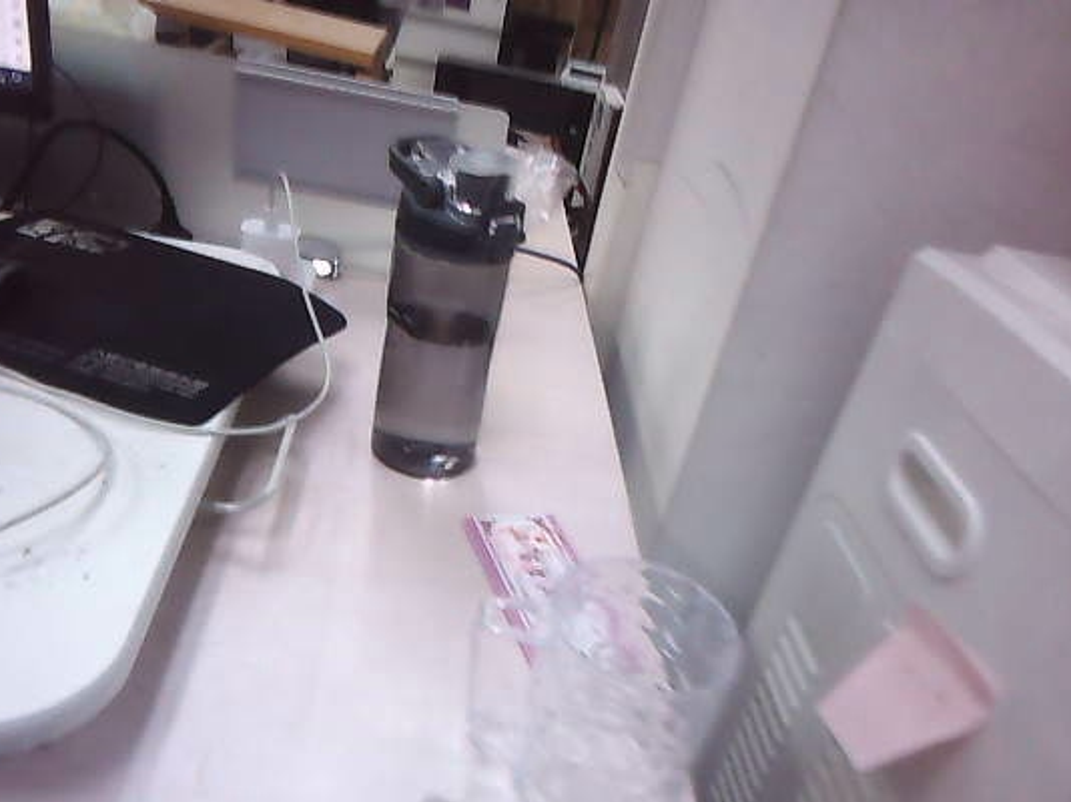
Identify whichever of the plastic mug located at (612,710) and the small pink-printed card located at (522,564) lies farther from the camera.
the small pink-printed card
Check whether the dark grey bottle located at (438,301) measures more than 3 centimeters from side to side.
yes
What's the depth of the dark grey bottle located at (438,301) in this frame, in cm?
52.9 centimeters
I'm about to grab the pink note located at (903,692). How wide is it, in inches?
2.9 inches
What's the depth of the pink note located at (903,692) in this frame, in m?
0.427 meters
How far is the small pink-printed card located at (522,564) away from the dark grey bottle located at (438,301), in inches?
6.3 inches
